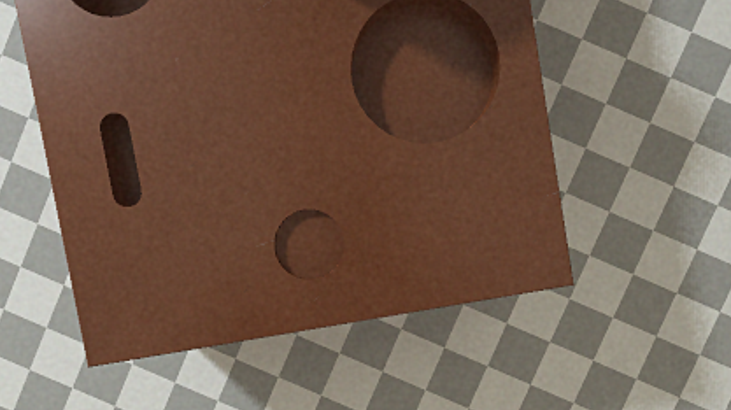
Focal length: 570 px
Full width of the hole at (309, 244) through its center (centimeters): 2 centimetres
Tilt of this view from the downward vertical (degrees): 2 deg
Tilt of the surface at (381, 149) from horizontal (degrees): 0 deg
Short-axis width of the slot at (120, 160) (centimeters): 1 centimetre
